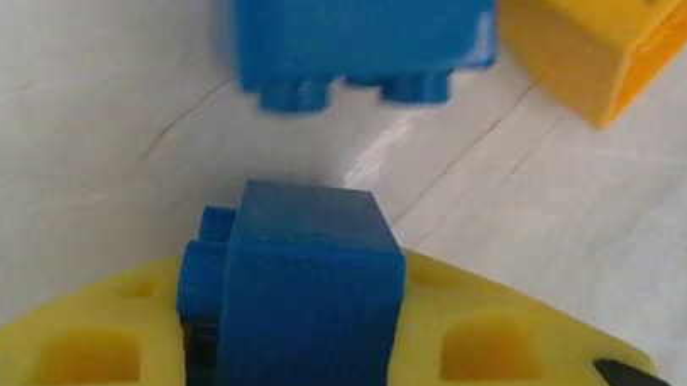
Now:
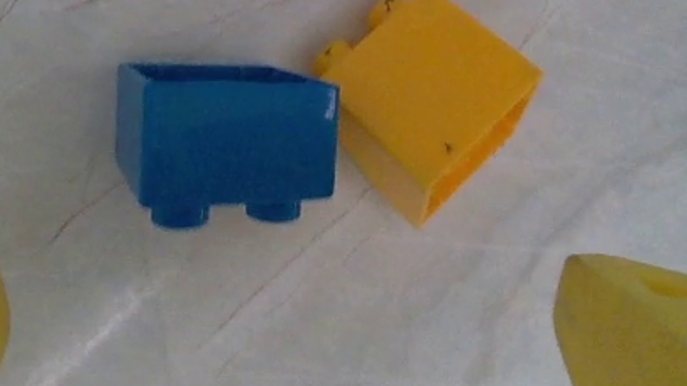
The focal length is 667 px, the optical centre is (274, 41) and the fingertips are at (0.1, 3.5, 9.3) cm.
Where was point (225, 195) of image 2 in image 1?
[351, 62]
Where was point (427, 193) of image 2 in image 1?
[620, 69]
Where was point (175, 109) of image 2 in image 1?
out of view
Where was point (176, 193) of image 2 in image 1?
[286, 60]
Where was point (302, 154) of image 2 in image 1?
[449, 5]
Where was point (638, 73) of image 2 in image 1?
out of view
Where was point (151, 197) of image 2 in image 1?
[253, 68]
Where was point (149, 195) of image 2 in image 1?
[251, 66]
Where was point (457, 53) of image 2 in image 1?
out of view
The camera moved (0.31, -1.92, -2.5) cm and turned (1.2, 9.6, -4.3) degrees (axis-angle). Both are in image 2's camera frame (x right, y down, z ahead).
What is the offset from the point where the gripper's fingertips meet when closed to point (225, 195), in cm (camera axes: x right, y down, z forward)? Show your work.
In image 1: (351, 62)
Lens distortion: small
With the camera's turn undone = (351, 62) rotated by (-1.2, -9.6, 4.3) degrees = (237, 77)
Parallax in y = 77 - 195 = -118 px
Pixels from centre = 77 - 41 = 36 px
Depth = (focal length * move down - pixels from centre * move ahead) / parallax = (667 * (-1.92) - 36 * (-2.5)) / (-118) = (-1280.64 - (-90)) / (-118) = -1190.64 / (-118) = 10.1 cm
Right of the camera = (x - centre x) * depth / focal length = (225 - 274) * 10.1 / 667 = -0.7 cm
Down from the camera = (y - centre y) * depth / focal length = (195 - 41) * 10.1 / 667 = 2.3 cm
From the fingertips = (right, down, depth) - fingertips = (-0.7, 2.3, 10.1) - (0.1, 3.5, 9.3) = (-0.8, -1.2, 0.8) cm
Between the fingers? maybe
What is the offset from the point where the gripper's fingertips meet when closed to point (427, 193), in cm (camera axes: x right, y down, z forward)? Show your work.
In image 1: (620, 69)
Lens distortion: small
With the camera's turn undone = (620, 69) rotated by (-1.2, -9.6, 4.3) degrees = (486, 101)
Parallax in y = 101 - 193 = -92 px
Pixels from centre = 101 - 41 = 60 px
Depth = (focal length * move down - pixels from centre * move ahead) / parallax = (667 * (-1.92) - 60 * (-2.5)) / (-92) = (-1280.64 - (-150)) / (-92) = -1130.64 / (-92) = 12.3 cm
Right of the camera = (x - centre x) * depth / focal length = (427 - 274) * 12.3 / 667 = 2.8 cm
Down from the camera = (y - centre y) * depth / focal length = (193 - 41) * 12.3 / 667 = 2.8 cm
From the fingertips = (right, down, depth) - fingertips = (2.8, 2.8, 12.3) - (0.1, 3.5, 9.3) = (2.7, -0.7, 3.0) cm
Between the fingers? no
